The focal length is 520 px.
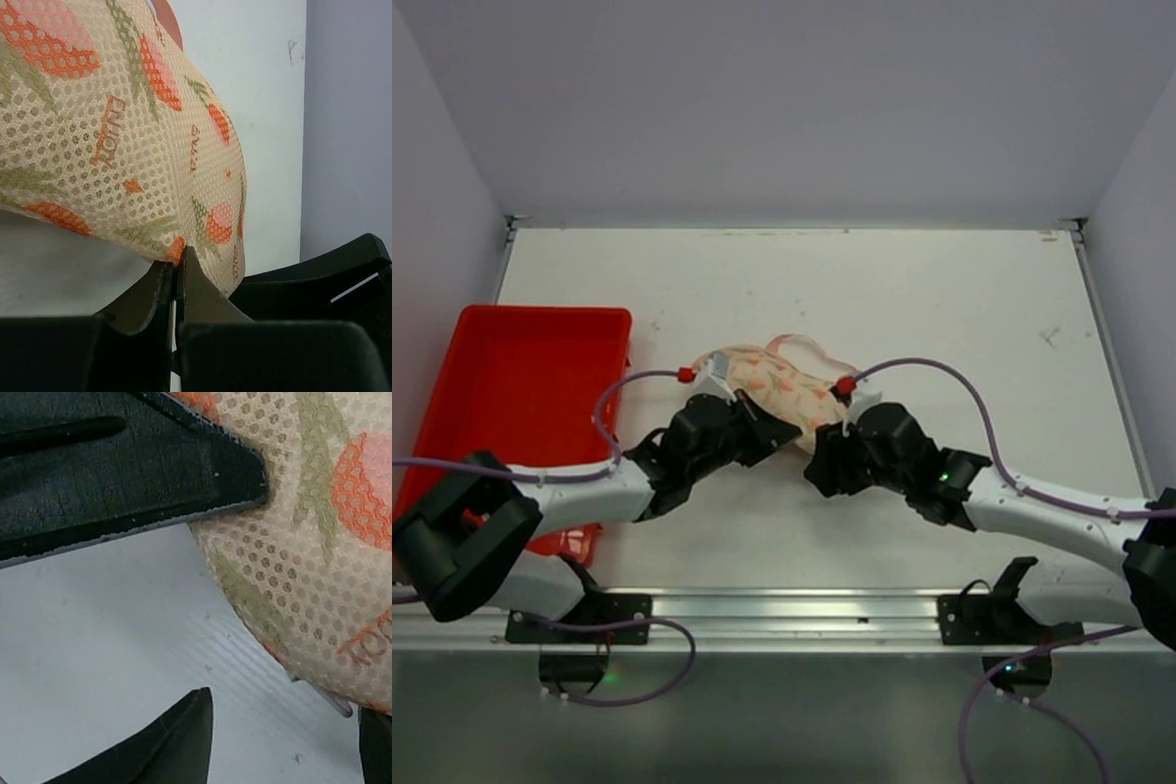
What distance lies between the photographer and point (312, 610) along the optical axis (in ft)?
0.397

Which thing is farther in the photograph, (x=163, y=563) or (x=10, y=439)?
(x=163, y=563)

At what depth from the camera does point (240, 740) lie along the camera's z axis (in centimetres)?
22.8

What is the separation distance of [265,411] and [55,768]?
22.6cm

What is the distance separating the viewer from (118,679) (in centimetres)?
26.3

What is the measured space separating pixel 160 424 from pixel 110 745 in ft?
0.609

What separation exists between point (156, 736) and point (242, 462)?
0.213ft

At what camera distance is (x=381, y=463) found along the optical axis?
0.370 feet

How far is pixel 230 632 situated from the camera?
235 millimetres

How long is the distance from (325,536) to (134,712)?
0.168 m

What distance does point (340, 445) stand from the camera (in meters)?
0.117

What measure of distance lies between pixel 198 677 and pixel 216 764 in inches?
1.62

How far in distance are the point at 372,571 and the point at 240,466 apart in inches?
1.55

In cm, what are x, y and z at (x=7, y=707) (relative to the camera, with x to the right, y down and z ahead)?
(-10.2, 6.6, 30.0)

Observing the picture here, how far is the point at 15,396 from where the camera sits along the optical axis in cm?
11.9

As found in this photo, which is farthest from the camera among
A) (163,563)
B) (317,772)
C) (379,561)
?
(163,563)

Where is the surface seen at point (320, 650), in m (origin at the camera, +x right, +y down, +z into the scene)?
(0.030, 0.015, 0.122)

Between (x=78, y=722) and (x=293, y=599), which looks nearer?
(x=293, y=599)

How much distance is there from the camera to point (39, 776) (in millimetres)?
285

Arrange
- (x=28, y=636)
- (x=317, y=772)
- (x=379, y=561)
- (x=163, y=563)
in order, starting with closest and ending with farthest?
(x=379, y=561)
(x=317, y=772)
(x=163, y=563)
(x=28, y=636)

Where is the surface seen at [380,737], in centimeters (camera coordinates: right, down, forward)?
(4.0, 3.2, 10.5)

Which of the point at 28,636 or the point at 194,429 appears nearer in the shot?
the point at 194,429

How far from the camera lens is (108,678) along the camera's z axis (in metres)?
0.267
